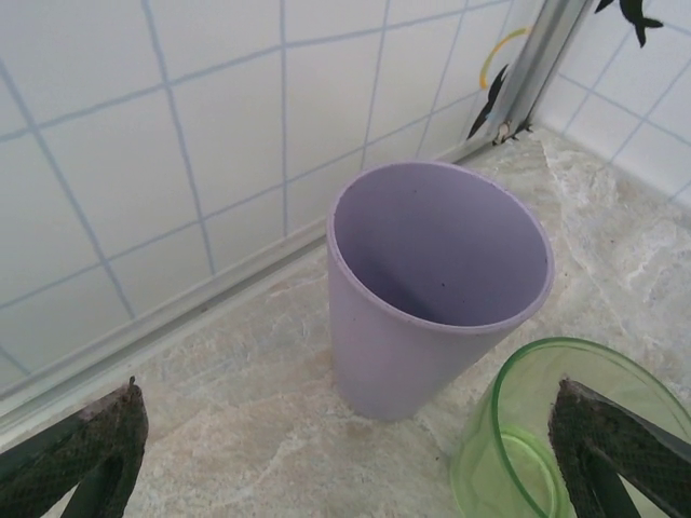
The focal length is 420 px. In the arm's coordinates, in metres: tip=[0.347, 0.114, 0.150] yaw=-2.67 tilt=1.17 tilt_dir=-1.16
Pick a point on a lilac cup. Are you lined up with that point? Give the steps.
Lilac cup: at (432, 281)
Spot straight below the gripper: (310, 513)
Error right in the picture ≈ 0.059 m
Error up in the picture ≈ 0.106 m
Picture right, in the arm's axes = (cos(yaw), sin(yaw)) = (cos(-2.67), sin(-2.67)) = (-0.891, -0.454)
Picture up, in the arm's axes = (-sin(yaw), cos(yaw)) = (0.454, -0.891)
Move = error right × picture right + error up × picture up = 0.059 × (-0.891, -0.454) + 0.106 × (0.454, -0.891) = (-0.004, -0.121) m
Target = tip + move = (0.347, 0.114) + (-0.004, -0.121) = (0.343, -0.007) m
Distance to move = √((-0.004)² + (-0.121)²) = 0.121 m
Lined up (within 0.02 m)? 0.121 ≥ 0.02, so no
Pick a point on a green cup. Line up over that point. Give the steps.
Green cup: at (540, 442)
Spot straight below the gripper: (310, 513)
Error right in the picture ≈ 0.130 m
Error up in the picture ≈ 0.037 m
Picture right, in the arm's axes = (cos(yaw), sin(yaw)) = (cos(-2.67), sin(-2.67)) = (-0.891, -0.454)
Picture up, in the arm's axes = (-sin(yaw), cos(yaw)) = (0.454, -0.891)
Move = error right × picture right + error up × picture up = 0.130 × (-0.891, -0.454) + 0.037 × (0.454, -0.891) = (-0.099, -0.092) m
Target = tip + move = (0.347, 0.114) + (-0.099, -0.092) = (0.248, 0.022) m
Distance to move = √((-0.099)² + (-0.092)²) = 0.135 m
Lined up before moving (within 0.02 m)? 0.135 ≥ 0.02, so no
